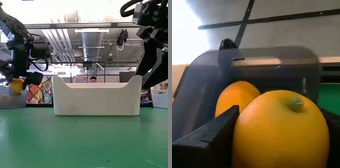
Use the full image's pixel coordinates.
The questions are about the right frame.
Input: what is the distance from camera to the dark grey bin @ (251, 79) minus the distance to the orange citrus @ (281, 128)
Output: about 133 mm
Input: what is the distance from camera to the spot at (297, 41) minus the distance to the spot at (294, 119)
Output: about 1208 mm
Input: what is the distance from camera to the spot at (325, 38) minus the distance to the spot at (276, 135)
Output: about 1130 mm
